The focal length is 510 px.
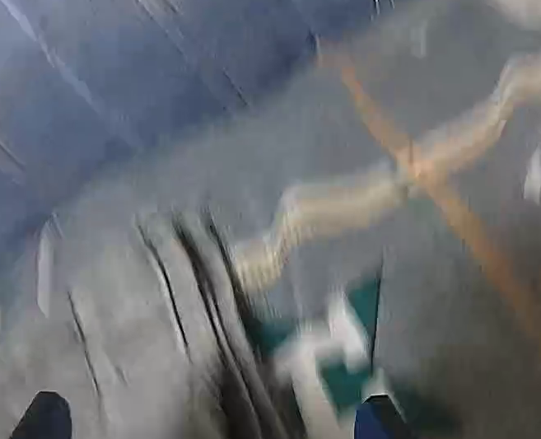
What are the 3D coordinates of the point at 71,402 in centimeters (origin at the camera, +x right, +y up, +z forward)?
(-9.1, -8.4, 20.9)

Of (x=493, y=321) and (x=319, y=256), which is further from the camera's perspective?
(x=319, y=256)

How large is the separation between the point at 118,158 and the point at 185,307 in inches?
6.58

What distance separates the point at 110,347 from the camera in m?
0.220

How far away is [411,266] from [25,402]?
0.637 ft

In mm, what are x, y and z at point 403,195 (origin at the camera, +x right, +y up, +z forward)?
(53, 10, 197)

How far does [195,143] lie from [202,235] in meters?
0.081

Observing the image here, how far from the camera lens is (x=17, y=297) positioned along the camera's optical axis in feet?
0.926

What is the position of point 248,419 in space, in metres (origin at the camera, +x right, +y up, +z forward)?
(-0.007, -0.071, 0.169)

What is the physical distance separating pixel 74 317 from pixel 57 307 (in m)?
0.021

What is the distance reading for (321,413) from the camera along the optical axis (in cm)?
16.1

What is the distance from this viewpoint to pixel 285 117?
0.264 metres

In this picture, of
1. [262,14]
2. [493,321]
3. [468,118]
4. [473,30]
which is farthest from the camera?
[262,14]

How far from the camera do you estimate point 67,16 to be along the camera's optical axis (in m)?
0.289

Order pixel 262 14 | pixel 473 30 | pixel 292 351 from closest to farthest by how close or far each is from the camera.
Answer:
pixel 292 351, pixel 473 30, pixel 262 14

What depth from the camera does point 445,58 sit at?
240 mm

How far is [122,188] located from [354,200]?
162 mm

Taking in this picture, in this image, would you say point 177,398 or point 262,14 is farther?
point 262,14

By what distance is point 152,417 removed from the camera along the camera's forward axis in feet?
0.614

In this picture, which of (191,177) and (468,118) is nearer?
(468,118)

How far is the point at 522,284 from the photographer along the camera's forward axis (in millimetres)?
158

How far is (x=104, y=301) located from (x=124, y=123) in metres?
0.150

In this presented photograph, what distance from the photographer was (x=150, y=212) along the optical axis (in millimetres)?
271
